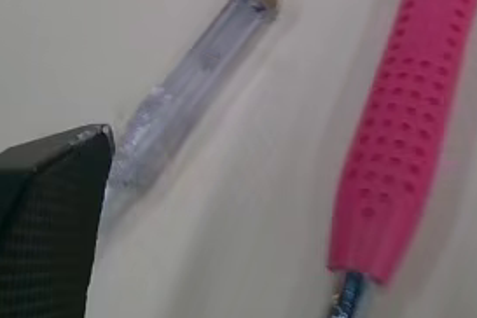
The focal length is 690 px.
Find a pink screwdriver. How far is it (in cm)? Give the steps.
Position in the image: (399, 138)
Edges: (336, 203), (416, 228)
Apparent size = √((416 - 336)² + (228 - 203)²) = 84 px
Physical size ≈ 2.0 cm
Distance = focal length × physical size / apparent size = 690 × 2.0 / 84 = 16.4 cm
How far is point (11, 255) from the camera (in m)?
0.066
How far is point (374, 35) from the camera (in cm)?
19.9
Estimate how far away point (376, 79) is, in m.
0.180
